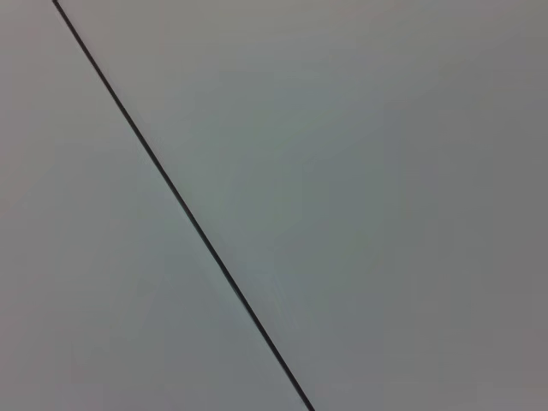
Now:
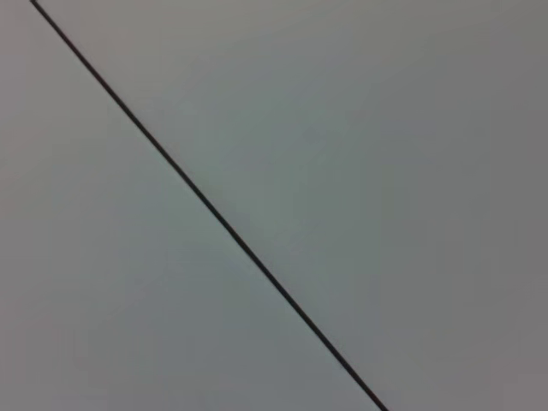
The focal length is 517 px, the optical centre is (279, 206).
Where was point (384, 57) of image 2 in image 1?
[379, 136]
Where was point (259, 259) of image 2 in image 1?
[244, 298]
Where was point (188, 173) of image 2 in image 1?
[194, 212]
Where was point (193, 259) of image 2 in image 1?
[188, 289]
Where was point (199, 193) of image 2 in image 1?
[200, 231]
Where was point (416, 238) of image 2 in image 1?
[384, 301]
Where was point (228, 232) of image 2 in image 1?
[221, 270]
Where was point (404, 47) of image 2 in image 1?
[398, 130]
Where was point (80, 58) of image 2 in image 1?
[114, 95]
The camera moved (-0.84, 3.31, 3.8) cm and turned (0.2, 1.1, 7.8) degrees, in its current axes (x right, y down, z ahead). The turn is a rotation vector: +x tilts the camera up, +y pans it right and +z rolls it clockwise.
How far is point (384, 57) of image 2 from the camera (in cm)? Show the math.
In image 1: (379, 136)
Lens distortion: small
Without the rotation = (379, 136) rotated by (-0.2, -1.1, -7.8) degrees = (358, 126)
Shift in y = 126 - 57 = 69 px
Pixels from centre = 126 - 206 = -80 px
Depth = (focal length * move down - pixels from centre * move ahead) / shift = (517 * 3.31 - (-80) * 3.8) / 69 = (1711.27 - (-304)) / 69 = 2015.27 / 69 = 29.2 cm
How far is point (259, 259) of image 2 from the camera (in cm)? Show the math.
In image 1: (244, 298)
Lens distortion: small
Without the rotation = (244, 298) rotated by (-0.2, -1.1, -7.8) degrees = (247, 305)
Shift in y = 305 - 259 = 46 px
Pixels from centre = 305 - 206 = 99 px
Depth = (focal length * move down - pixels from centre * move ahead) / shift = (517 * 3.31 - 99 * 3.8) / 46 = (1711.27 - 376.2) / 46 = 1335.07 / 46 = 29.0 cm
